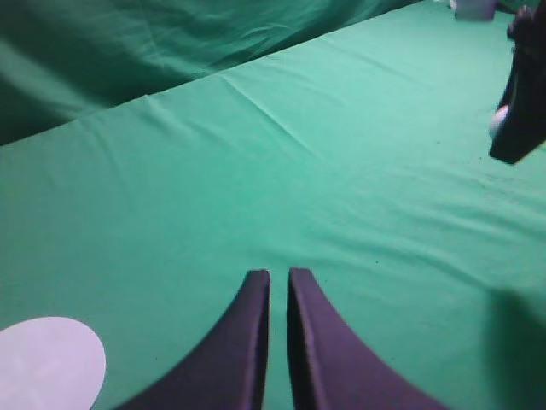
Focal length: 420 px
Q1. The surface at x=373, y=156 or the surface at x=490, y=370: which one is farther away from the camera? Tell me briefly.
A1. Farther: the surface at x=373, y=156

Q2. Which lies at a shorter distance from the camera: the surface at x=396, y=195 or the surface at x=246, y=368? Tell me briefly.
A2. Should be the surface at x=246, y=368.

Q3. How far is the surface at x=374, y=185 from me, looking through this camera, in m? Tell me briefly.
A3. The depth is 0.478 m.

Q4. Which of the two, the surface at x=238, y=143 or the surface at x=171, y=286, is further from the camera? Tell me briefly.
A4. The surface at x=238, y=143 is deeper.

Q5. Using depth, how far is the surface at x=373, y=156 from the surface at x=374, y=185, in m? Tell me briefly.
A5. Roughly 0.054 m in a straight line.

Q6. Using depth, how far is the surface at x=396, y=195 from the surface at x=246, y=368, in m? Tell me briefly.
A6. Estimated: 0.416 m.

